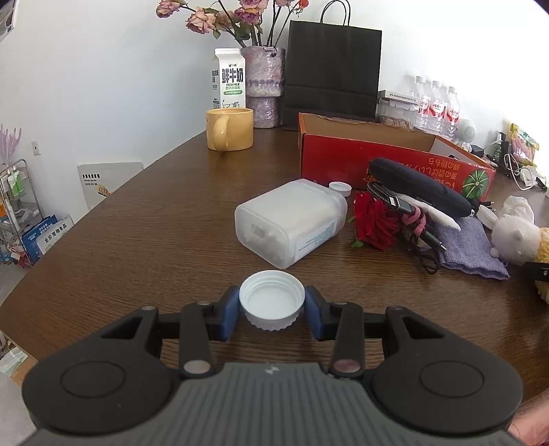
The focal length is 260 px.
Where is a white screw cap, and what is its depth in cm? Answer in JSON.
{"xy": [270, 298], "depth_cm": 15.0}
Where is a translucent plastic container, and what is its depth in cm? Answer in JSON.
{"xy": [292, 223], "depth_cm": 19.4}
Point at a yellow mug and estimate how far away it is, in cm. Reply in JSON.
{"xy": [230, 128], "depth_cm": 44.4}
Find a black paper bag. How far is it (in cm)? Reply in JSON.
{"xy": [333, 71], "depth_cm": 57.0}
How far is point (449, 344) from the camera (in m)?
0.058
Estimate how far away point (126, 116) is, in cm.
79.3
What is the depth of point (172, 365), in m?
0.127
